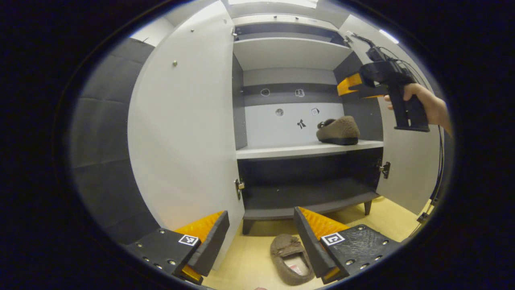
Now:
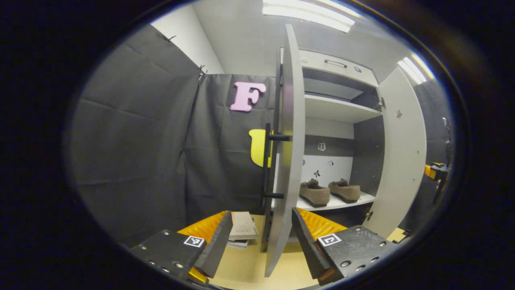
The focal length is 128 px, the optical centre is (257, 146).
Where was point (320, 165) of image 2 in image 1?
[303, 113]
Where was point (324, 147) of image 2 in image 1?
[302, 93]
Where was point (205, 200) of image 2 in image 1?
hidden
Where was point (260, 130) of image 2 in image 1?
hidden
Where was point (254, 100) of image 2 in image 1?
hidden
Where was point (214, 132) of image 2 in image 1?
hidden
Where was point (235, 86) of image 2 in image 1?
hidden
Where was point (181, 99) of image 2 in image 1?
hidden
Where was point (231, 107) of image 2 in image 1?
hidden
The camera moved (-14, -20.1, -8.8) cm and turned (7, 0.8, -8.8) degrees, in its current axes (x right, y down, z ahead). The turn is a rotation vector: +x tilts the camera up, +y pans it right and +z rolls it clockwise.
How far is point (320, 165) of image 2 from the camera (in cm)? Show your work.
Match in image 1: (303, 113)
Lens distortion: too large to triangulate
Depth ~ 70.1 cm
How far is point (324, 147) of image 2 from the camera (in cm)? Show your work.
Match in image 1: (302, 93)
Lens distortion: too large to triangulate
Depth ~ 70.2 cm
